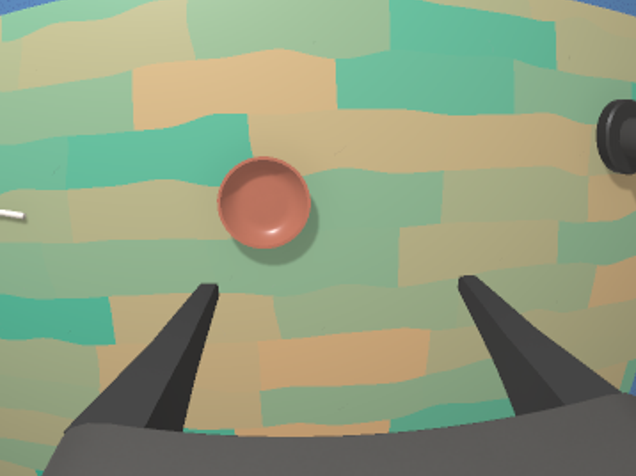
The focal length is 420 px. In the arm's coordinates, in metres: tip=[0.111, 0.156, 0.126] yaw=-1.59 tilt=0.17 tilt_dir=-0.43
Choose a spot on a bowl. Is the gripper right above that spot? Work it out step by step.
Bowl: pixel (263, 203)
Spot straight below the gripper: (308, 199)
Error right in the picture ≈ -0.040 m
Error up in the picture ≈ -0.004 m
Picture right, in the arm's axes = (cos(yaw), sin(yaw)) = (cos(-1.59), sin(-1.59)) = (-0.019, -1.000)
Picture up, in the arm's axes = (-sin(yaw), cos(yaw)) = (1.000, -0.019)
Move = error right × picture right + error up × picture up = -0.040 × (-0.019, -1.000) + (-0.004) × (1.000, -0.019) = (-0.003, 0.040) m
Goal = tip + move = (0.111, 0.156) + (-0.003, 0.040) = (0.108, 0.196) m
Distance to move = √((-0.003)² + 0.040²) = 0.040 m
Lined up (within 0.02 m)? 0.040 ≥ 0.02, so no
